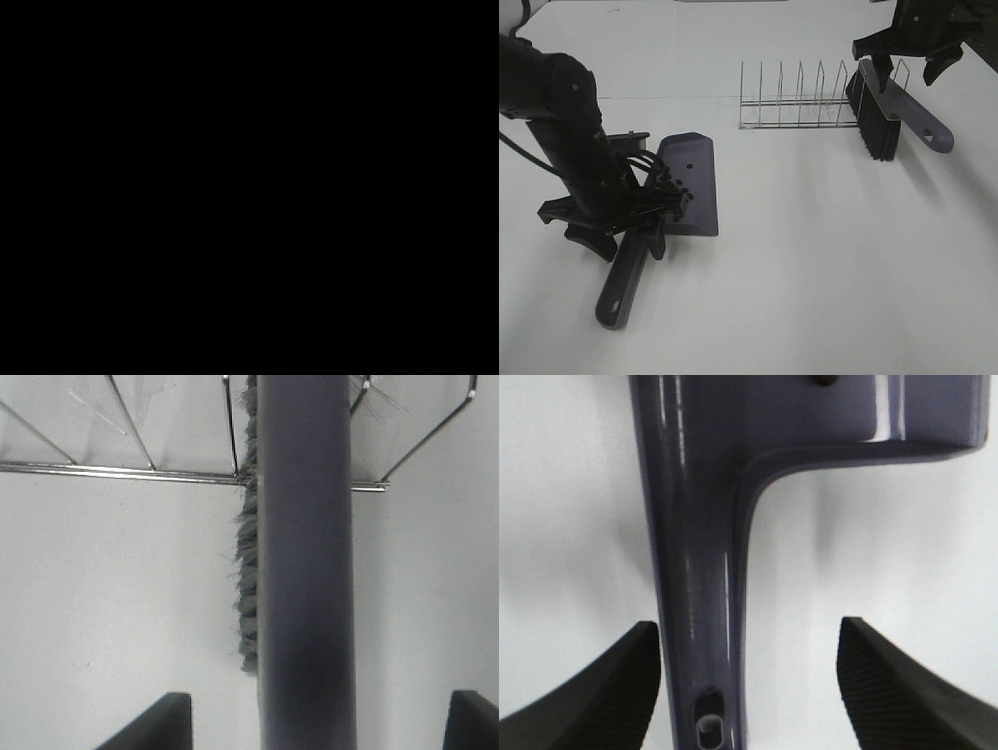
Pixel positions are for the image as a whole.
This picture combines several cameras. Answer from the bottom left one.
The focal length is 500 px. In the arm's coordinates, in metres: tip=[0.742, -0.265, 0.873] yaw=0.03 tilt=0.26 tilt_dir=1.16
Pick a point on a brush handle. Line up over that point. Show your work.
Brush handle: at (305, 645)
Going straight down, the gripper lands at: (307, 692)
Error right in the image ≈ -0.001 m
Error up in the image ≈ 0.014 m
Image right, in the arm's axes = (cos(yaw), sin(yaw)) = (cos(0.03), sin(0.03)) = (1.000, 0.030)
Image up, in the arm's axes = (-sin(yaw), cos(yaw)) = (-0.030, 1.000)
Move = error right · image right + error up · image up = -0.001 · (1.000, 0.030) + 0.014 · (-0.030, 1.000) = (-0.001, 0.014) m
Goal = tip + move = (0.742, -0.265) + (-0.001, 0.014) = (0.741, -0.251) m
Length of the move = √((-0.001)² + 0.014²) = 0.014 m
Lined up already (within 0.02 m)? 0.014 < 0.02, so yes
